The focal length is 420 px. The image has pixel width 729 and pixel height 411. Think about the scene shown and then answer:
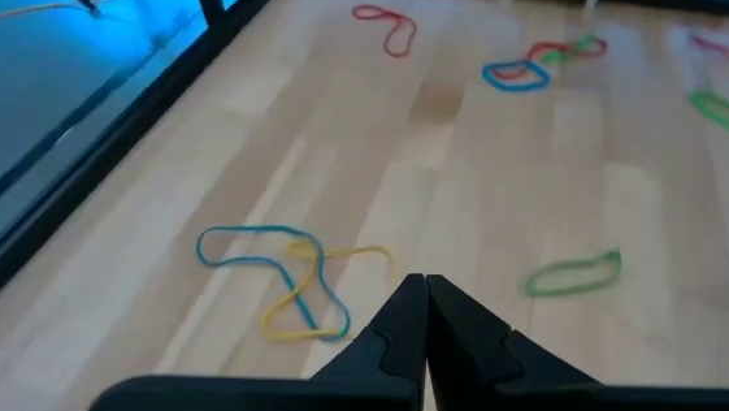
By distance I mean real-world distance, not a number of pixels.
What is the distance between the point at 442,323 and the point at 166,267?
0.296 m

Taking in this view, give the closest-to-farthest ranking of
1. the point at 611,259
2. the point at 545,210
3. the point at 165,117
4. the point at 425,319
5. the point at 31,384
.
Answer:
the point at 425,319 < the point at 31,384 < the point at 611,259 < the point at 545,210 < the point at 165,117

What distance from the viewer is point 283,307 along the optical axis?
0.301 metres

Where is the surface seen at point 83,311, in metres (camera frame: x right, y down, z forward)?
(-0.204, 0.077, 0.305)

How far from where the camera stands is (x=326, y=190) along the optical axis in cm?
36.9

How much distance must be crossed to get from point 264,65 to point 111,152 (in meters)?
0.190

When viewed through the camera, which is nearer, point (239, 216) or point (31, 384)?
point (31, 384)

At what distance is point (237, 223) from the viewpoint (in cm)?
35.0

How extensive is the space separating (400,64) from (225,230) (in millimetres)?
276

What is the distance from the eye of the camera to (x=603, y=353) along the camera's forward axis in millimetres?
272

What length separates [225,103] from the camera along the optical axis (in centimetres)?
44.9

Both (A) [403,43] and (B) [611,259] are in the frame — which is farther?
(A) [403,43]

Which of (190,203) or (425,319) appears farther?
(190,203)

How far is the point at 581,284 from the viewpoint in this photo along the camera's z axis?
30.4 cm

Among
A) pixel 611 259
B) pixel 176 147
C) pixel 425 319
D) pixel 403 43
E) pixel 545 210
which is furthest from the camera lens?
pixel 403 43

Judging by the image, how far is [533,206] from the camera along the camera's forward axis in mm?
351

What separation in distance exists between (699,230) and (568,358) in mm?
168

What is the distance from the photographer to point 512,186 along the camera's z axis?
1.198 feet

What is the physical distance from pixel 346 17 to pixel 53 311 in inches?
17.77

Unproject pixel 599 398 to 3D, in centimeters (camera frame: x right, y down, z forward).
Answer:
(2.0, 1.6, 3.4)

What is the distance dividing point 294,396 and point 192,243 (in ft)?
1.089

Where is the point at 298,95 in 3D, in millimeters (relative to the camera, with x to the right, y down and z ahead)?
(-70, -116, 454)

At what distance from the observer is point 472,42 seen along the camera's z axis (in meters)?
0.509
